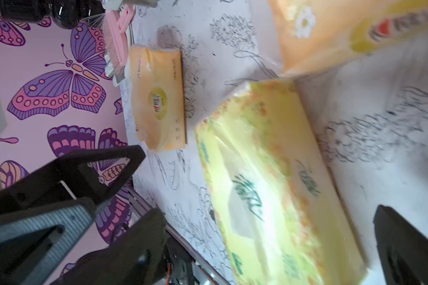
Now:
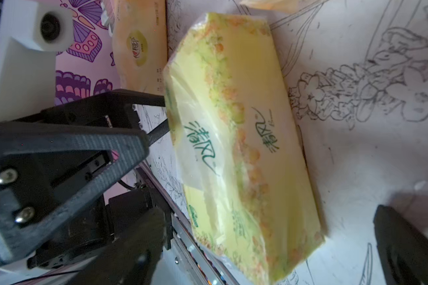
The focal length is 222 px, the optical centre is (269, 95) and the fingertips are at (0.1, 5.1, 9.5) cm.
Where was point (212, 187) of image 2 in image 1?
[260, 234]
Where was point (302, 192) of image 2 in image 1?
[342, 229]
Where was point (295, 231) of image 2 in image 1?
[344, 267]
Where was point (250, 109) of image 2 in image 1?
[294, 161]
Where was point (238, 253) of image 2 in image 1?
out of view
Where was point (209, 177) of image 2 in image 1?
[256, 225]
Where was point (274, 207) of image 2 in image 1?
[325, 247]
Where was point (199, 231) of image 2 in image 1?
[244, 278]
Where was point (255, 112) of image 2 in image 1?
[298, 163]
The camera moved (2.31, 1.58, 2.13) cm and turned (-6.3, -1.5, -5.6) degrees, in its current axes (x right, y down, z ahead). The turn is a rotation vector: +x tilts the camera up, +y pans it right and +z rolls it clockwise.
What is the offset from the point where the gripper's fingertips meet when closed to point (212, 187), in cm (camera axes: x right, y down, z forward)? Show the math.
Match in image 1: (260, 234)
Lens distortion: small
With the camera's turn undone = (260, 234) rotated by (6.3, 1.5, 5.6) degrees = (255, 201)
Parallax in x = 255 - 212 = 43 px
Pixels from centre = 255 - 269 = -14 px
Depth = (focal length × move right - pixels from centre × move ahead) / parallax = (222 × 2.31 - (-14) × 2.13) / 43 = (512.82 - (-29.82)) / 43 = 542.64 / 43 = 12.6 cm
Right of the camera ≈ -3.3 cm
Down from the camera ≈ 4.9 cm
Offset = (right, down, depth) - fingertips = (-3.3, 4.9, 12.6) - (0.1, 5.1, 9.5) = (-3.4, -0.2, 3.1) cm
Between the fingers? no
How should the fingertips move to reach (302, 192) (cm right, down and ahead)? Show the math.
Match in image 1: (342, 229)
Lens distortion: small
With the camera's turn undone = (342, 229) rotated by (6.3, 1.5, 5.6) degrees = (332, 205)
Parallax in x = 332 - 302 = 30 px
Pixels from centre = 332 - 269 = 63 px
Depth = (focal length × move right - pixels from centre × move ahead) / parallax = (222 × 2.31 - 63 × 2.13) / 30 = (512.82 - 134.19) / 30 = 378.63 / 30 = 12.6 cm
Right of the camera ≈ 1.8 cm
Down from the camera ≈ 5.2 cm
Offset = (right, down, depth) - fingertips = (1.8, 5.2, 12.6) - (0.1, 5.1, 9.5) = (1.7, 0.1, 3.1) cm
Between the fingers? no
